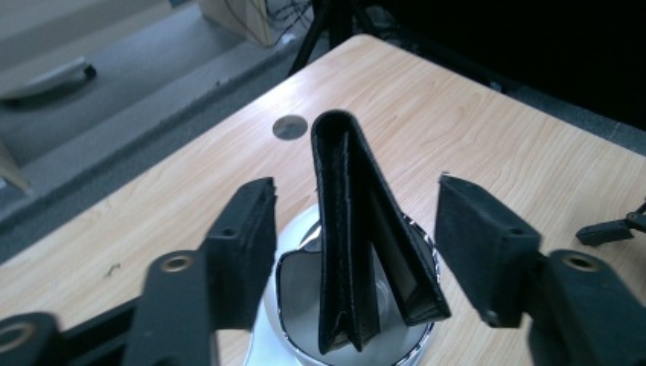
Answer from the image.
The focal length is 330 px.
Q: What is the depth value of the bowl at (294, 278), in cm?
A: 22.2
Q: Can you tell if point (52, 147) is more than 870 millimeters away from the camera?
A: yes
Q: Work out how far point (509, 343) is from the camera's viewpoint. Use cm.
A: 28.7
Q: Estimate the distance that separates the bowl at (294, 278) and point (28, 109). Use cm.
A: 178.0
